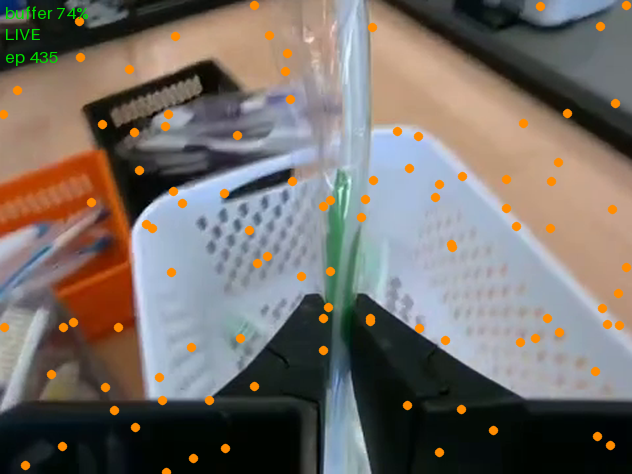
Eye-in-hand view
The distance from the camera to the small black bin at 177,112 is 30.0 cm.
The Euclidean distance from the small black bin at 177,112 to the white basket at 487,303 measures 23.7 cm.
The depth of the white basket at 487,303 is 19.7 cm.
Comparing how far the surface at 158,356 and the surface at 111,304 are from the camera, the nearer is the surface at 158,356.
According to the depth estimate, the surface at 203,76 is 34.4 cm from the camera.
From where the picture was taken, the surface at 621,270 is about 25.2 cm away.
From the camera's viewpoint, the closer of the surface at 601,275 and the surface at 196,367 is the surface at 196,367.
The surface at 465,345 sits 22.1 cm from the camera.
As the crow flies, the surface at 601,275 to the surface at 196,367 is 22.7 cm.
